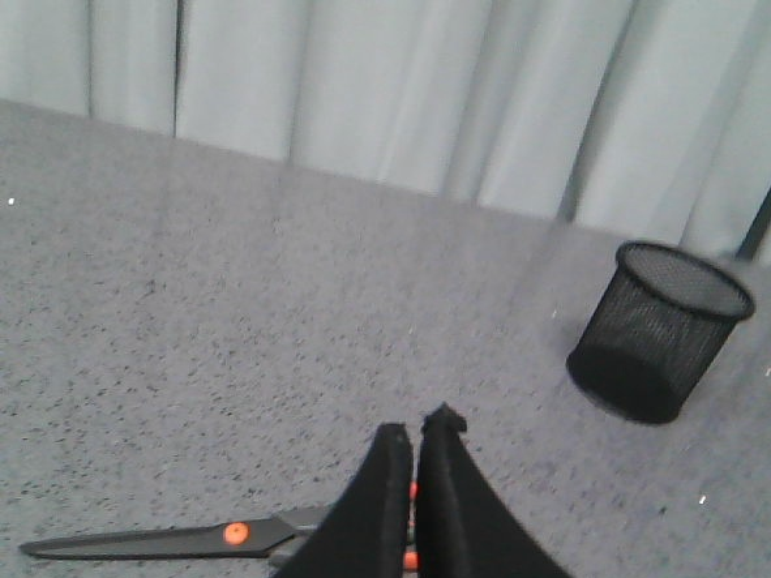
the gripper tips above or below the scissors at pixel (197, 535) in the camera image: above
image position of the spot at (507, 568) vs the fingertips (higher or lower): lower
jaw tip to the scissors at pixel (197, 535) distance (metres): 0.194
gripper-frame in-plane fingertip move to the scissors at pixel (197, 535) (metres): left by 0.090 / down by 0.121
